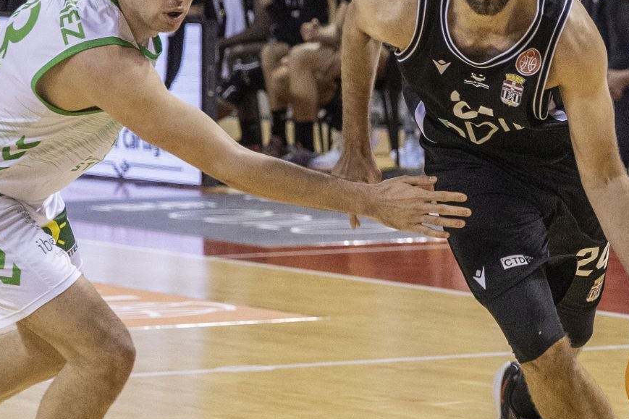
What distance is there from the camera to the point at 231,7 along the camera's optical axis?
1708cm

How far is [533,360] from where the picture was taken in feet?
18.1

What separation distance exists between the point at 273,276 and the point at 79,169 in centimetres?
570

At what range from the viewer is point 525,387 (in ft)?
20.3

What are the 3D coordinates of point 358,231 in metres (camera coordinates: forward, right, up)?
(13.23, 0.27, -0.13)

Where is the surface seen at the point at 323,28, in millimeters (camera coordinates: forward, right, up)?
(15664, 68, 1311)

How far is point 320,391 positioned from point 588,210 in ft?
7.85

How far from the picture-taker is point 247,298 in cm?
1052

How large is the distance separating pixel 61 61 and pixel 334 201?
0.82 metres

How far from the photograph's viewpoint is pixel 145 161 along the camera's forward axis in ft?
51.2

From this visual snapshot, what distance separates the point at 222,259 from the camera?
470 inches

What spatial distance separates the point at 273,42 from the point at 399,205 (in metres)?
11.6

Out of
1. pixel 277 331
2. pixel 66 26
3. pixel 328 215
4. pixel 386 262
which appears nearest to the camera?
pixel 66 26

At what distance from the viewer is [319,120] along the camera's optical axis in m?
16.0

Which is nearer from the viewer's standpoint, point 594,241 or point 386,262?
point 594,241

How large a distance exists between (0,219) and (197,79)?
31.7ft

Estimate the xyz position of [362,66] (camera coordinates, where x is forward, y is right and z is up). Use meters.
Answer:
(5.91, 0.13, 0.39)

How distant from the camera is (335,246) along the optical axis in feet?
40.9

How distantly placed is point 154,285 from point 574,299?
5005 mm

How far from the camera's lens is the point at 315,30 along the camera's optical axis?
1558 cm

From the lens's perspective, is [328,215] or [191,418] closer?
[191,418]

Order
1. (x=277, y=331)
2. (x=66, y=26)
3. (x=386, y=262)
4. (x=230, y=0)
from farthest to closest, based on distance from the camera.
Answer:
1. (x=230, y=0)
2. (x=386, y=262)
3. (x=277, y=331)
4. (x=66, y=26)

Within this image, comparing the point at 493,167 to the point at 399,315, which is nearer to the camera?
the point at 493,167
